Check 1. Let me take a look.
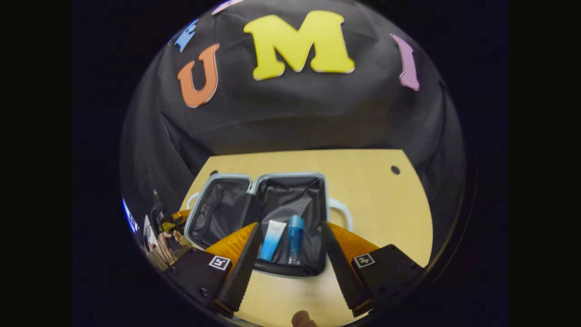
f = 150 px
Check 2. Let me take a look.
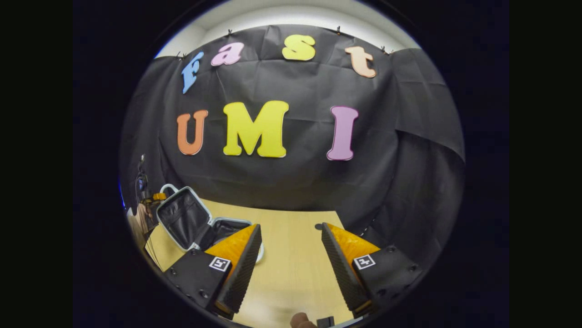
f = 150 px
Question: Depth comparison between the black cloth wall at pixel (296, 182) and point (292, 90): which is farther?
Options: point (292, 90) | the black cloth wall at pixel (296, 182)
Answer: the black cloth wall at pixel (296, 182)

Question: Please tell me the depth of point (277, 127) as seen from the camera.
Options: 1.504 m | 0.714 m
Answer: 0.714 m

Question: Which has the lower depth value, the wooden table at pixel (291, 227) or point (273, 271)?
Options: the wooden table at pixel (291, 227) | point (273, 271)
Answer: point (273, 271)

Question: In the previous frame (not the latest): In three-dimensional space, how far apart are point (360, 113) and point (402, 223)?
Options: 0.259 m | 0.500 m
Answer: 0.500 m

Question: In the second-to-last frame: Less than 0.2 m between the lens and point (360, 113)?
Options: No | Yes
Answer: No

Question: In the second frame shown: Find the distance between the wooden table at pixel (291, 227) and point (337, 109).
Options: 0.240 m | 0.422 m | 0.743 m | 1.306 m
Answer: 0.743 m

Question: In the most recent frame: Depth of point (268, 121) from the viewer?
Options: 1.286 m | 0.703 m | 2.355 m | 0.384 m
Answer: 0.703 m

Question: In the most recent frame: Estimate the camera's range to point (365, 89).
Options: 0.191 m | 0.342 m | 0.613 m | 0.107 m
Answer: 0.613 m

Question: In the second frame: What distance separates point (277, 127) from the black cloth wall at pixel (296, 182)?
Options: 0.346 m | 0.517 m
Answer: 0.346 m

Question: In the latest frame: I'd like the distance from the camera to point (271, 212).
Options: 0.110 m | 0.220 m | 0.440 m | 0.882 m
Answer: 0.882 m

